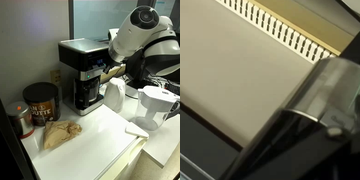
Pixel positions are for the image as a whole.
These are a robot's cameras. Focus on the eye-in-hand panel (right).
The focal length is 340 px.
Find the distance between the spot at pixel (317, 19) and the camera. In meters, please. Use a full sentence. The range from the camera to the spot at pixel (317, 19) is 0.591 m.
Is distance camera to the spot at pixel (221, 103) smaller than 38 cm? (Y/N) N
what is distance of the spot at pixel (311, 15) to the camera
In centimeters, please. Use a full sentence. The camera sees the spot at pixel (311, 15) at a depth of 59.5 cm.
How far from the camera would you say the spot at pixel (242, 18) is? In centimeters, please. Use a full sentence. The distance from the camera to the spot at pixel (242, 18) is 64.9 cm.
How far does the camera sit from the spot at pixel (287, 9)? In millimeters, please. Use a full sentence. The spot at pixel (287, 9) lies at roughly 593 mm from the camera.
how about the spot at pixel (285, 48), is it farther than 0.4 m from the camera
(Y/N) Y
